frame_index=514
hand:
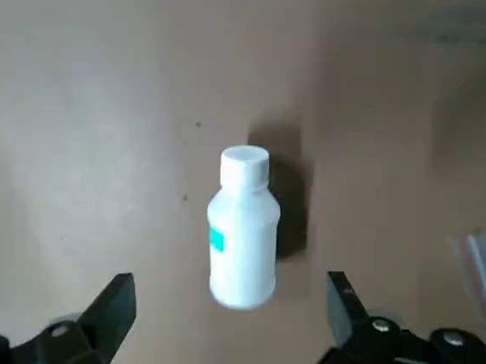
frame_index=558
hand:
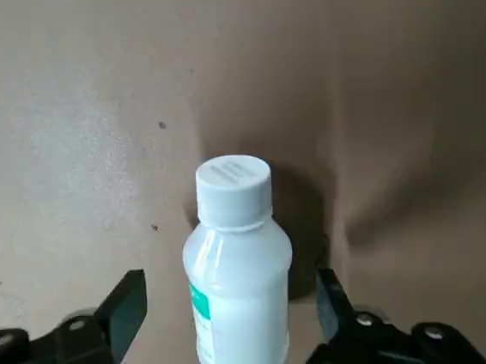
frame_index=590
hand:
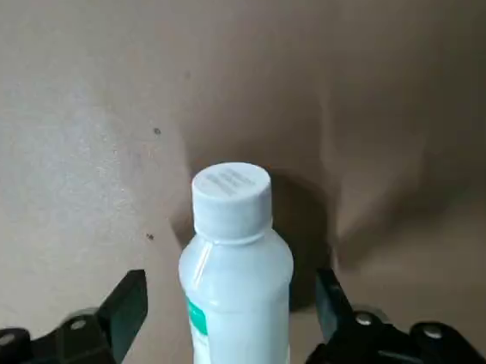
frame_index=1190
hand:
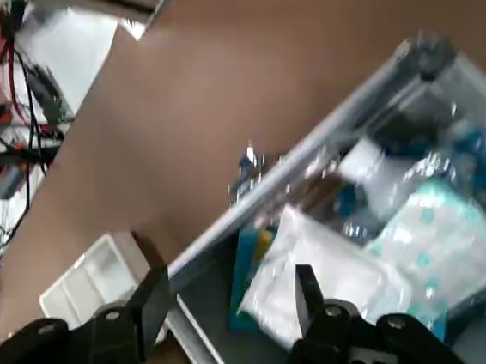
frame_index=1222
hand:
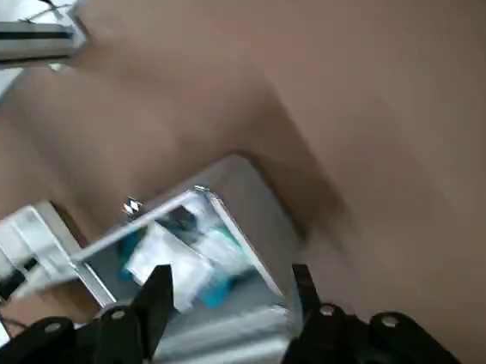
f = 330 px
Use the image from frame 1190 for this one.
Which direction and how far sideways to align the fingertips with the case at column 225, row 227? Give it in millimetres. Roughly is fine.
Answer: left: 9 mm
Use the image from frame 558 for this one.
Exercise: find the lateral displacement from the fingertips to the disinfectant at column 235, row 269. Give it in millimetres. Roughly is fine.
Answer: right: 3 mm
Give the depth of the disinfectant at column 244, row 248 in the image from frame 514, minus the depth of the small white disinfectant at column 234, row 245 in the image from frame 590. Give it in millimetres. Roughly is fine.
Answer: 85 mm
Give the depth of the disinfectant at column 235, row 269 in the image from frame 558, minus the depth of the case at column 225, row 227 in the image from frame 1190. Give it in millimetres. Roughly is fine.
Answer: -90 mm
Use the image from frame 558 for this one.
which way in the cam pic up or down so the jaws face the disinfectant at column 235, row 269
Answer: up
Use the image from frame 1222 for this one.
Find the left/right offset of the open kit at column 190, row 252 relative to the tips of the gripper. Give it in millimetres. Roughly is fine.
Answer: left: 71 mm
